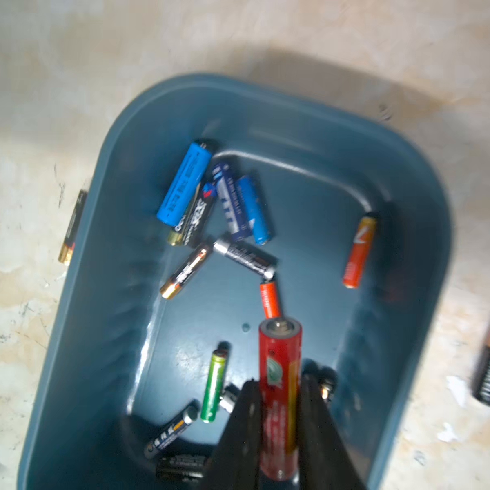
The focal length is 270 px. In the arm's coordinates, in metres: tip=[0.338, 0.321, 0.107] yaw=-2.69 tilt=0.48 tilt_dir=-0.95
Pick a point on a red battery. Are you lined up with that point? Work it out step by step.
Red battery: pixel (279, 330)
Spot straight below the gripper: (280, 400)
Offset right in the picture ≈ 0.001 m
Offset up in the picture ≈ 0.026 m
Picture right, in the arm's axes = (cos(yaw), sin(yaw)) = (cos(-2.69), sin(-2.69)) = (-0.900, -0.436)
Picture up, in the arm's axes = (-sin(yaw), cos(yaw)) = (0.436, -0.900)
Move = offset right × picture right + offset up × picture up = 0.001 × (-0.900, -0.436) + 0.026 × (0.436, -0.900) = (0.010, -0.024) m
Target = tip + move = (0.338, 0.321) + (0.010, -0.024) = (0.348, 0.297) m
Length of the move = √(0.010² + (-0.024)²) = 0.026 m
Lined up (within 0.02 m)? 0.026 ≥ 0.02, so no
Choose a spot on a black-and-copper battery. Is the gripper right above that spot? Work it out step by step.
Black-and-copper battery: pixel (192, 264)
Spot straight below the gripper: (280, 400)
Offset right in the picture ≈ -0.060 m
Offset up in the picture ≈ 0.037 m
Picture right, in the arm's axes = (cos(yaw), sin(yaw)) = (cos(-2.69), sin(-2.69)) = (-0.900, -0.436)
Picture up, in the arm's axes = (-sin(yaw), cos(yaw)) = (0.436, -0.900)
Move = offset right × picture right + offset up × picture up = -0.060 × (-0.900, -0.436) + 0.037 × (0.436, -0.900) = (0.070, -0.007) m
Target = tip + move = (0.338, 0.321) + (0.070, -0.007) = (0.408, 0.314) m
Length of the move = √(0.070² + (-0.007)²) = 0.070 m
Lined up (within 0.02 m)? 0.070 ≥ 0.02, so no
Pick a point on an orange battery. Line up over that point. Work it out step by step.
Orange battery: pixel (361, 242)
Spot straight below the gripper: (280, 400)
Offset right in the picture ≈ 0.048 m
Offset up in the picture ≈ 0.051 m
Picture right, in the arm's axes = (cos(yaw), sin(yaw)) = (cos(-2.69), sin(-2.69)) = (-0.900, -0.436)
Picture up, in the arm's axes = (-sin(yaw), cos(yaw)) = (0.436, -0.900)
Move = offset right × picture right + offset up × picture up = 0.048 × (-0.900, -0.436) + 0.051 × (0.436, -0.900) = (-0.021, -0.067) m
Target = tip + move = (0.338, 0.321) + (-0.021, -0.067) = (0.317, 0.254) m
Length of the move = √((-0.021)² + (-0.067)²) = 0.070 m
Lined up before the move (within 0.02 m)? 0.070 ≥ 0.02, so no
